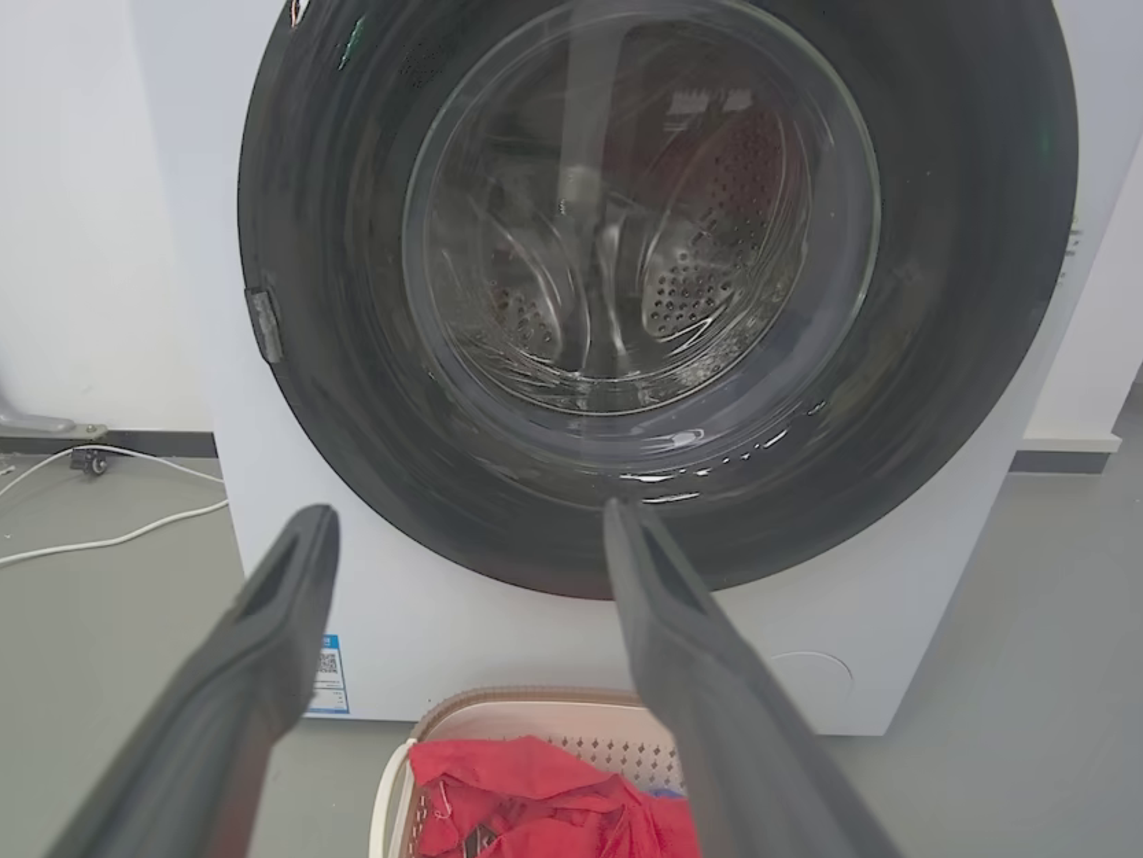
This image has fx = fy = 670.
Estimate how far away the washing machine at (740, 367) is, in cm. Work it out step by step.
True span: about 60.1 cm
Edges: (199, 367), (1047, 367)
Span in pixels = 1047 - 199 = 848 px
Distance = focal length * true span / span in pixels = 670 * 60.1 / 848 = 47.5 cm
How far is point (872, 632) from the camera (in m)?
0.588
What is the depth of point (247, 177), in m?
0.394
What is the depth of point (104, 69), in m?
0.888
